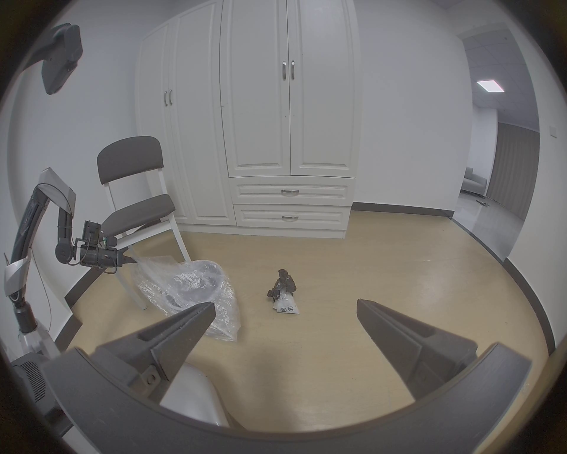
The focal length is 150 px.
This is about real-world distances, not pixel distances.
Operator: How much is the distance from point <369, 157> to point <381, 157>?
Robot: 12.3 centimeters
Operator: Say how far point <238, 218> is from point <382, 207>.
Robot: 142.6 centimeters
Operator: i need the depth for point <238, 218>
Robot: 108.5 centimeters
